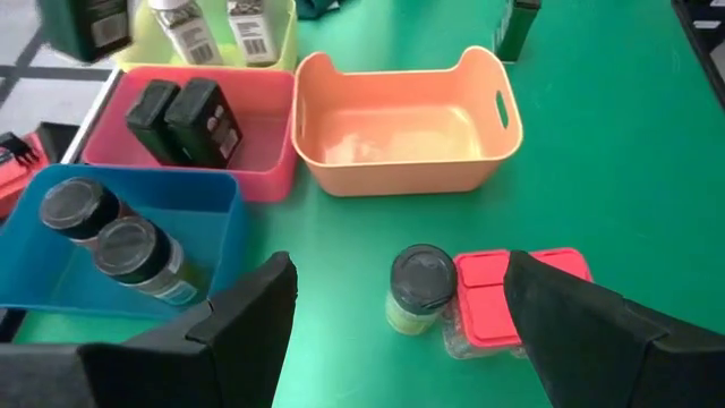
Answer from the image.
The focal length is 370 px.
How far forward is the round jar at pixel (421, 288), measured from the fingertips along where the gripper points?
About 0.110 metres.

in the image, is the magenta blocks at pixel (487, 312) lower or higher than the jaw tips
In the image, the magenta blocks at pixel (487, 312) appears lower than the jaw tips.

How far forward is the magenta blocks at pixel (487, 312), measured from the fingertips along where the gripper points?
About 0.119 metres.

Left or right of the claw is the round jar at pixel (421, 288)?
My answer: right.

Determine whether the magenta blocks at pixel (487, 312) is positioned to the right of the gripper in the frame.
Yep.

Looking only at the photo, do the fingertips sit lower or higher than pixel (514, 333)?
The fingertips are higher in the photo.

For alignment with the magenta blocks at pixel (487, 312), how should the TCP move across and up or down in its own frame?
The gripper should go 0.074 metres right and 0.099 metres down.

